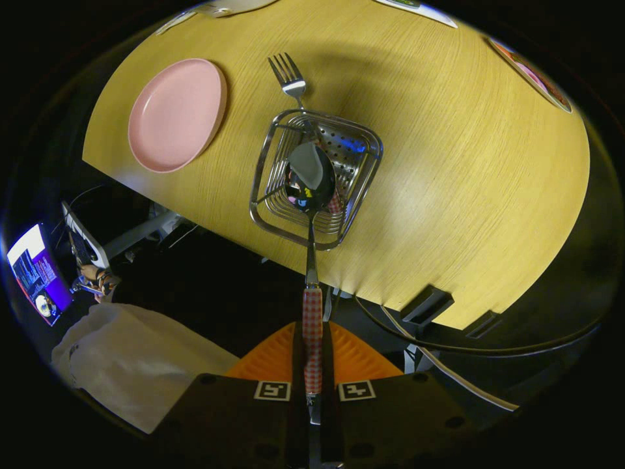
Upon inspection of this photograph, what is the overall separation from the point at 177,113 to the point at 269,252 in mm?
276

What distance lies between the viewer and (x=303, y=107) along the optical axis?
0.186 meters

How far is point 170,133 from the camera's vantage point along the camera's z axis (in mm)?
222

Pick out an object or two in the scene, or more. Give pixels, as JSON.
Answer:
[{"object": "spoon", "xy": [310, 195]}]

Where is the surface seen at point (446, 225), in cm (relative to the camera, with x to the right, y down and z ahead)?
(15.9, -1.5, 21.9)

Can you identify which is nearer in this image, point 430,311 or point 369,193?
point 369,193

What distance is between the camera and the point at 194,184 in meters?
0.264

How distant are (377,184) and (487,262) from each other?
209 mm

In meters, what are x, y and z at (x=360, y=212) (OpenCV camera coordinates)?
(0.054, -0.029, 0.236)

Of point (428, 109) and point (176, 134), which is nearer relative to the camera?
point (428, 109)

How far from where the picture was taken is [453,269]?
0.245m

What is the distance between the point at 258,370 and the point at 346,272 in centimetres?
22.4

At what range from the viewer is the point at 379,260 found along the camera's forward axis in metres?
0.264

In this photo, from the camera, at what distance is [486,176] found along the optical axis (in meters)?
0.177

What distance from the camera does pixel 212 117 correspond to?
20.2 centimetres

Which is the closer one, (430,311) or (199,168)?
(199,168)

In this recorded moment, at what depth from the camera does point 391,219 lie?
0.232 meters

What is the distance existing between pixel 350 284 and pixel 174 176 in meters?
0.326
